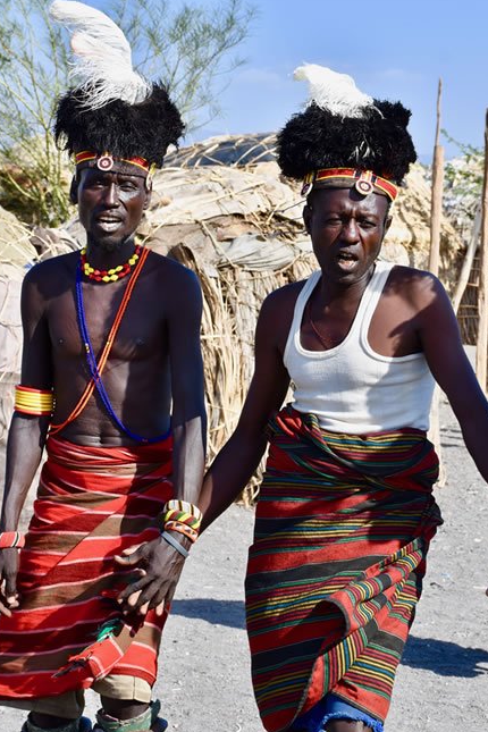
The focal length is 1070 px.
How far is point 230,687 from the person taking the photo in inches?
175

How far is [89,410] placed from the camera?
289 cm

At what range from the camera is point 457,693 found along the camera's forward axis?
451 centimetres

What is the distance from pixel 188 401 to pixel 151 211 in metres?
5.45

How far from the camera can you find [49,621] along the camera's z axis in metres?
2.83

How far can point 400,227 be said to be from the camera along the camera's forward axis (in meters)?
9.93

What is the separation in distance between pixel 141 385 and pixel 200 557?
400 centimetres

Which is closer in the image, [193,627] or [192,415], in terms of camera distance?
[192,415]

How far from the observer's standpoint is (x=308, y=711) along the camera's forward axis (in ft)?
8.34

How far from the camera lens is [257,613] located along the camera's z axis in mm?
2710

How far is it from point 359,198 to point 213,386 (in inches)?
204

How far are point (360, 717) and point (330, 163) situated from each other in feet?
4.42

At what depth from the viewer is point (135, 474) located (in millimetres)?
2857

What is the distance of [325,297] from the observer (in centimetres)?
279

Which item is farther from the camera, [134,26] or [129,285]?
[134,26]

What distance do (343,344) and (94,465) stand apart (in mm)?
743

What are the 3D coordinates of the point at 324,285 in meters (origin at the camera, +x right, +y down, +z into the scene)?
(0.21, -0.21, 2.80)

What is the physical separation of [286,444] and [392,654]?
57 cm

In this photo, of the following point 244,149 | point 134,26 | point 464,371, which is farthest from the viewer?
point 134,26

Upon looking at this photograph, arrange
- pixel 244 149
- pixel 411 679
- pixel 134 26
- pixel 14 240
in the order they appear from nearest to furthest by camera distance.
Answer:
1. pixel 411 679
2. pixel 14 240
3. pixel 244 149
4. pixel 134 26

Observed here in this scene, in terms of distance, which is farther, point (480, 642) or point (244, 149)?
point (244, 149)

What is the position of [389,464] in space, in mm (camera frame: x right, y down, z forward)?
(354, 240, 2598)

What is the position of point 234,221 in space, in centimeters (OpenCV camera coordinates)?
(-7, -108, 800)
